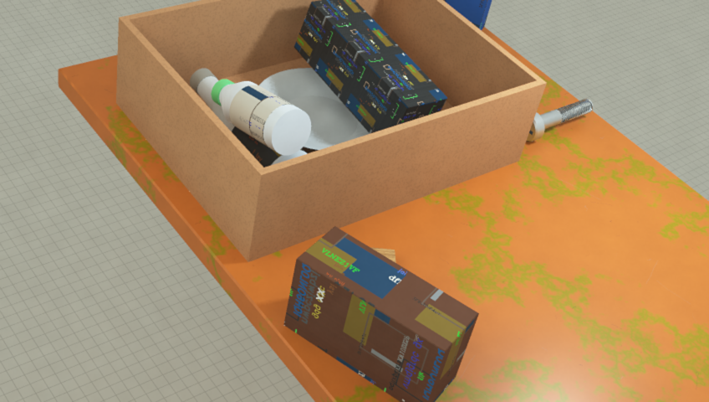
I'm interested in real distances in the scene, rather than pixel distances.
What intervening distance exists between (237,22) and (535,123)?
1.290 feet

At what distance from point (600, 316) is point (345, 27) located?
1.492ft

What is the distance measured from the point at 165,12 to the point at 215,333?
0.954 metres

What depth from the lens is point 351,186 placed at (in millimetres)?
1117

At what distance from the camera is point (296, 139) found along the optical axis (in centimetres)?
110.1

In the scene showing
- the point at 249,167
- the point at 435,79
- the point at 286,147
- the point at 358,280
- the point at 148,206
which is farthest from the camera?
the point at 148,206

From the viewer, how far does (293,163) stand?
3.392ft

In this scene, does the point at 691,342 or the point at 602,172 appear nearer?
the point at 691,342

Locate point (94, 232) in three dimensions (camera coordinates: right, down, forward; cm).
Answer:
(-54.2, 6.5, 217.4)

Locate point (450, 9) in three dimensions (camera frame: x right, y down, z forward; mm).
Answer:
(121, -242, 1318)

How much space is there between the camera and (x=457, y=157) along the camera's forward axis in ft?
3.977

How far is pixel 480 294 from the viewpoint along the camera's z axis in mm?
1114

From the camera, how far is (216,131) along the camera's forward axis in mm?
1062

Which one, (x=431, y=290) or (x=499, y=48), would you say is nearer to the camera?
(x=431, y=290)

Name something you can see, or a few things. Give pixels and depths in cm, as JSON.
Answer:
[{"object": "box", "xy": [378, 317], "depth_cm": 94.6}, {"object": "bottle", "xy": [262, 115], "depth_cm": 108.8}]

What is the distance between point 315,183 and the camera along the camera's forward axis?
42.33 inches

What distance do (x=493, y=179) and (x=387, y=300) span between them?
14.37 inches

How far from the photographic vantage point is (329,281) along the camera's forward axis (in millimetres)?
961
